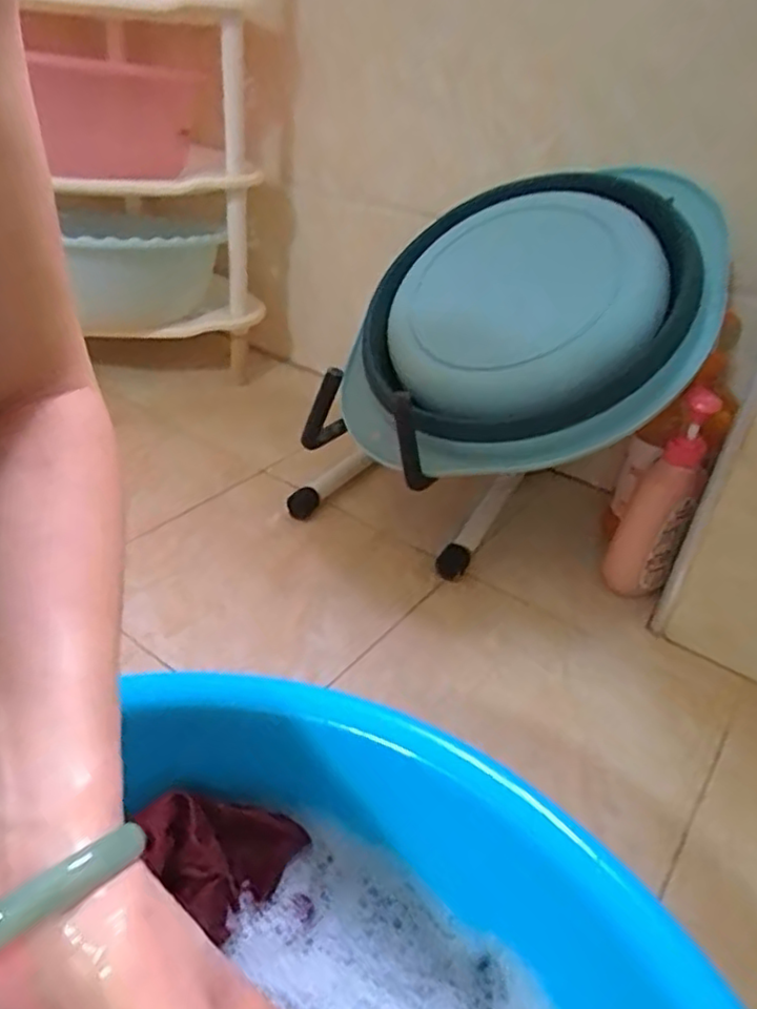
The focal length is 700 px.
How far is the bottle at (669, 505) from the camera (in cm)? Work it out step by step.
Endpoints: (708, 389), (621, 596)
Actual span ≈ 23.1 cm
Span in pixels = √((708 - 621)² + (596 - 389)²) = 225 px
Distance from the camera = focal length · actual span / span in pixels = 700 · 23.1 / 225 = 71.9 cm
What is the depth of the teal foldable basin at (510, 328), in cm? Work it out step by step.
Endpoints: (361, 328), (721, 328)
Actual span ≈ 36.0 cm
Span in pixels = 721 - 361 = 360 px
Distance from the camera = focal length · actual span / span in pixels = 700 · 36.0 / 360 = 70.0 cm
